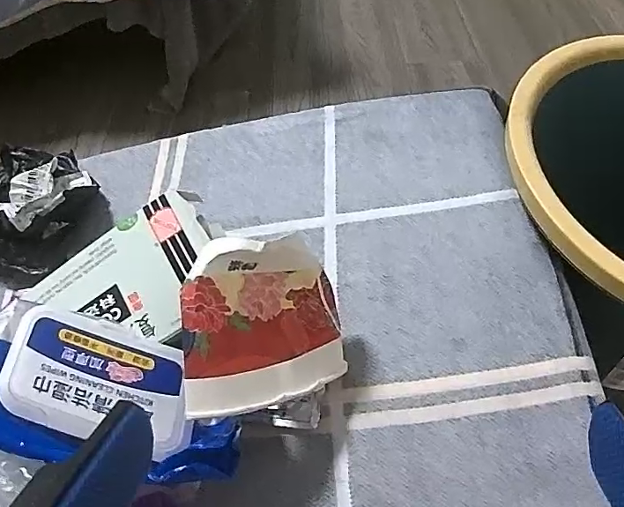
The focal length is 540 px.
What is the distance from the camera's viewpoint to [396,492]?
249 mm

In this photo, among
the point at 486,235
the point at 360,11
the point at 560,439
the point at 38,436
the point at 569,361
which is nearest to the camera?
the point at 38,436

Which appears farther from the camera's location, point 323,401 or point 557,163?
point 557,163

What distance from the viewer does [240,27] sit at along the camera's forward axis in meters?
0.92

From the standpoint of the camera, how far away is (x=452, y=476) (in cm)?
24.7

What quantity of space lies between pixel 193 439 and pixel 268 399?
3.9cm

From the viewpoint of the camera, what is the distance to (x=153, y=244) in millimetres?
286

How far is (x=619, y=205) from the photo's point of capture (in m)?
0.48

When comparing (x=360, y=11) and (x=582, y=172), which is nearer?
(x=582, y=172)

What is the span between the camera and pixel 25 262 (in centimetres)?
35.8

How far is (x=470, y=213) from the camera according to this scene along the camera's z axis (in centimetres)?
32.9

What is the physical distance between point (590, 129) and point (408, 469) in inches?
12.69

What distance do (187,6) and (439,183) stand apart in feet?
1.89

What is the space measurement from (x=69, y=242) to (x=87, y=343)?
15.1 cm

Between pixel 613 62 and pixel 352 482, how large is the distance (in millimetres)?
361

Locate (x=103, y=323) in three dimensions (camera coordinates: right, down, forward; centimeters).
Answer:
(-10.7, 3.5, 26.1)

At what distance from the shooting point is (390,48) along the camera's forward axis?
2.670ft

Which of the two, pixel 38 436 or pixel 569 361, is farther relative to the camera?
pixel 569 361

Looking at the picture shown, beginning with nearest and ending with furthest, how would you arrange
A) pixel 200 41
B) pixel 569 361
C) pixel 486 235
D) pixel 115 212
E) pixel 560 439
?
pixel 560 439
pixel 569 361
pixel 486 235
pixel 115 212
pixel 200 41

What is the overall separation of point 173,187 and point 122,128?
0.49 metres

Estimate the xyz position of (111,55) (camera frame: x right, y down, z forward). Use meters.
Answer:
(-0.393, -0.379, 0.950)

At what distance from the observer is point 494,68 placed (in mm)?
753

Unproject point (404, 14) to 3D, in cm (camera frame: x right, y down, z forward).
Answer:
(15.3, -41.4, 86.6)
